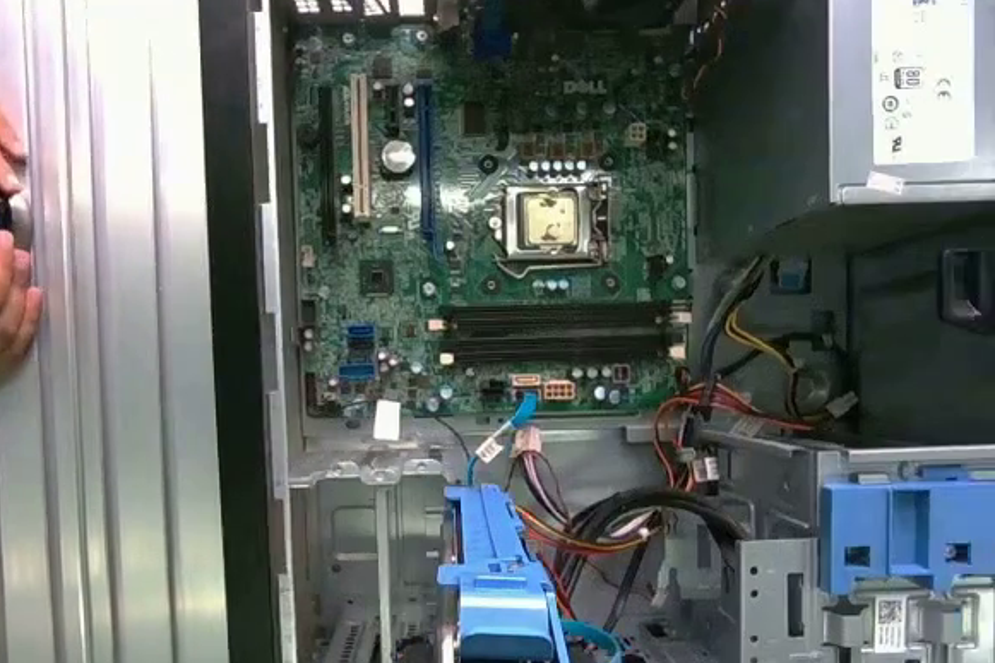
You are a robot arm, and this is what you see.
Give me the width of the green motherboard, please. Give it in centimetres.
24.2
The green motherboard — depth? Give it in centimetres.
42.3
